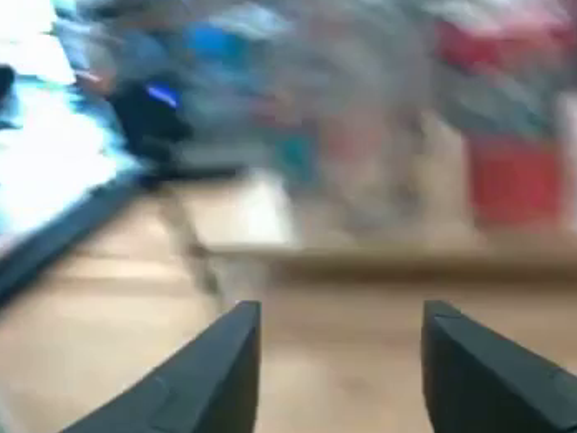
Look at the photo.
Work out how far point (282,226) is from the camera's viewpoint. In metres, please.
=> Depth: 0.412 metres.
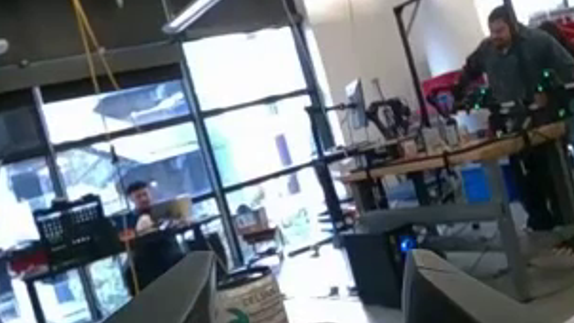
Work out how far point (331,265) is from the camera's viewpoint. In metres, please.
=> Depth: 4.551 metres.
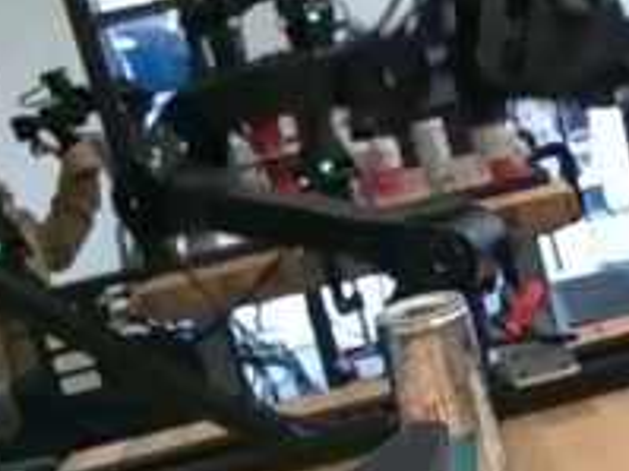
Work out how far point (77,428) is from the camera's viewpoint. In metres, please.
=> Depth: 0.877 metres.
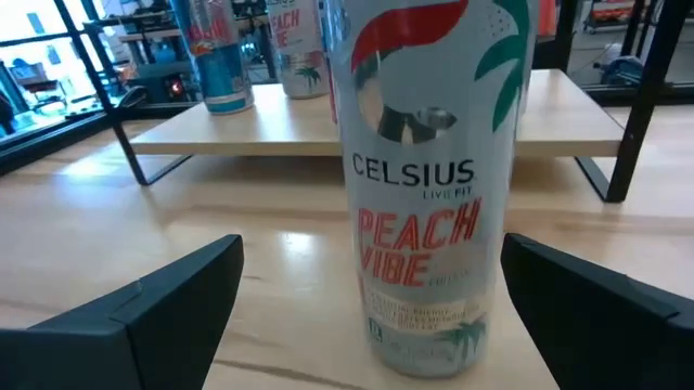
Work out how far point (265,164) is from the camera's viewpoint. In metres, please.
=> Depth: 0.371 metres.
